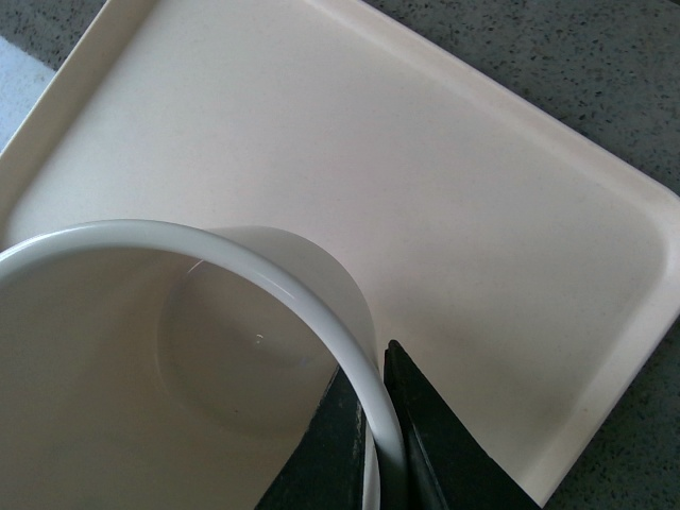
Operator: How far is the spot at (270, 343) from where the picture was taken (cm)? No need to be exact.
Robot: ~17 centimeters
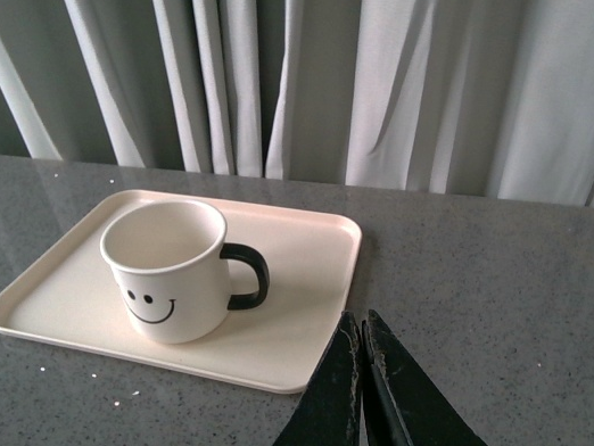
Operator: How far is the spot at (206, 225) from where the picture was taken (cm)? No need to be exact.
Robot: ~39 centimeters
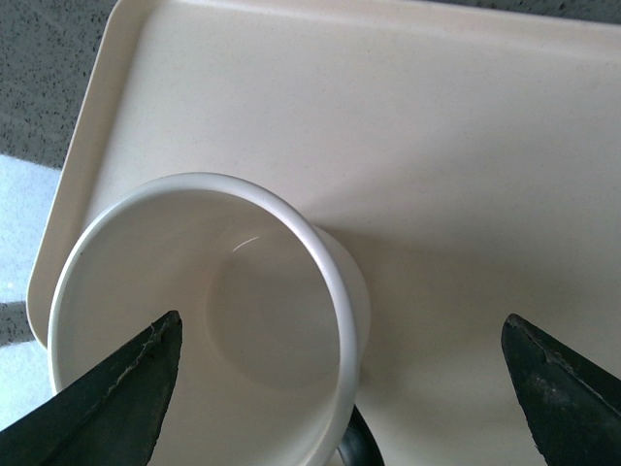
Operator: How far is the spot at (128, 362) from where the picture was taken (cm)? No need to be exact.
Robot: ~8 centimeters
